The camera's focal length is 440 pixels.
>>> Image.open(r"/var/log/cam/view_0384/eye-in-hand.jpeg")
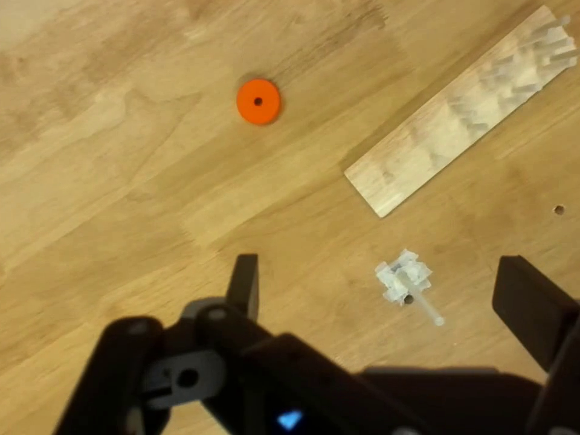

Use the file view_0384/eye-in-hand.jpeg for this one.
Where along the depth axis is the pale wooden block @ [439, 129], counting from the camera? 378 millimetres
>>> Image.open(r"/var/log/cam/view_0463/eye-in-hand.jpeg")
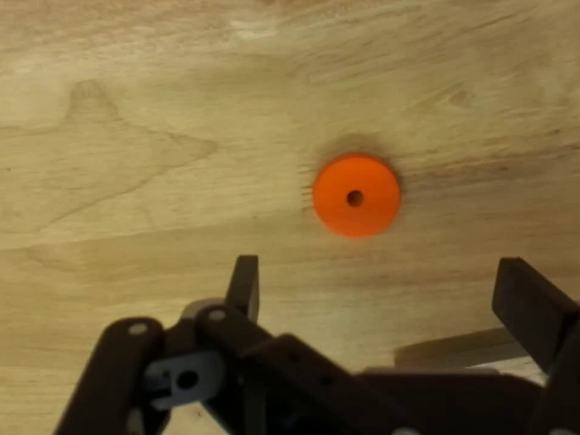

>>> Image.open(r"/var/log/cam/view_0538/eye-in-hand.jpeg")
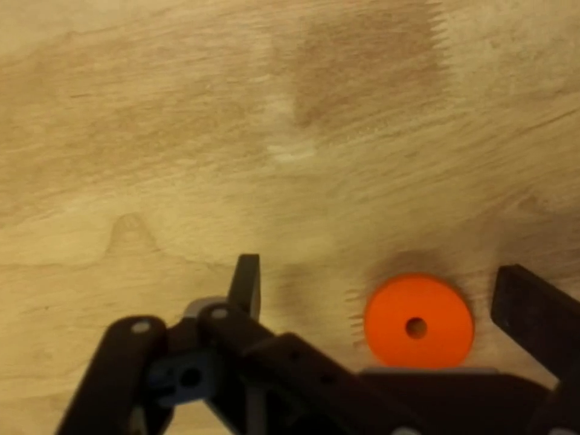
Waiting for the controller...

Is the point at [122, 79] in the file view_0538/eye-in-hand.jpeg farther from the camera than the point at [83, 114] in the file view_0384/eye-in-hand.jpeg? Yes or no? no
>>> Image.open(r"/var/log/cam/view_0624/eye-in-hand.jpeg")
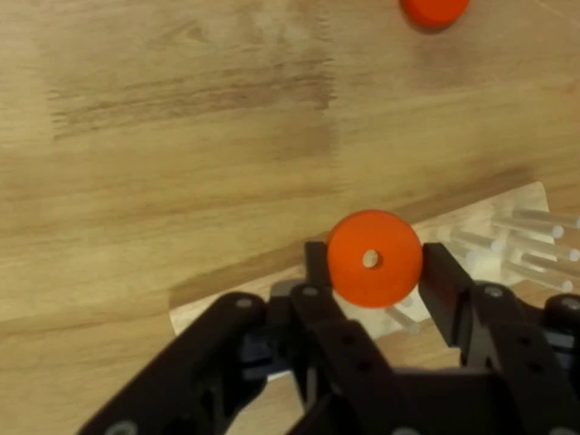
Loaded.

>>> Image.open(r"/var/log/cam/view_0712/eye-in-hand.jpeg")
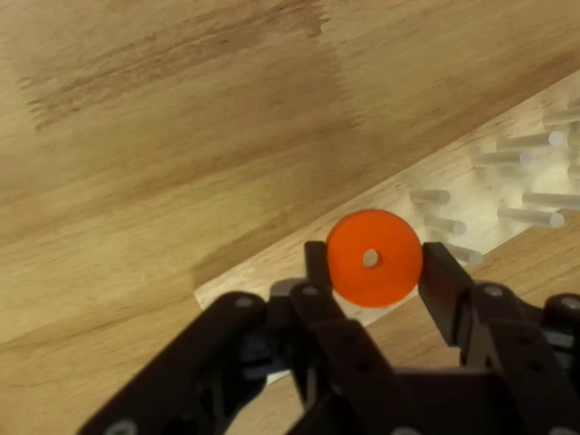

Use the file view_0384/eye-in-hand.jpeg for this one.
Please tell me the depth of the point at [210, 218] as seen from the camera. 397 millimetres
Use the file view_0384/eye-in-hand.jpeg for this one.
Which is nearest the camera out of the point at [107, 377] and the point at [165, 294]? the point at [107, 377]
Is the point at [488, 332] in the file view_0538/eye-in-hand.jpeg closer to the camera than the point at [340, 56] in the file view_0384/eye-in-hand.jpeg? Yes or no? yes
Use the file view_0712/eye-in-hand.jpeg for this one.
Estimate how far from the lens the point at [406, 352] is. 216 millimetres
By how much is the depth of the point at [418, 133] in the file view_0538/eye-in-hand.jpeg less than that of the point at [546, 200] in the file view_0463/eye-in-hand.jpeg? 30 millimetres
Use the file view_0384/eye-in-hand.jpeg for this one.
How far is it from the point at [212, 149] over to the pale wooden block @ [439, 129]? 195 millimetres
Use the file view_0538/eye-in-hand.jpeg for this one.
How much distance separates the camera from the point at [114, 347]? 100 millimetres
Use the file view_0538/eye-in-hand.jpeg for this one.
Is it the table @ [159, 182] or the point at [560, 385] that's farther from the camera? the table @ [159, 182]
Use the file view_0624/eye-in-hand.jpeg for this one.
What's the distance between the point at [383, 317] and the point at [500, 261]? 76 millimetres
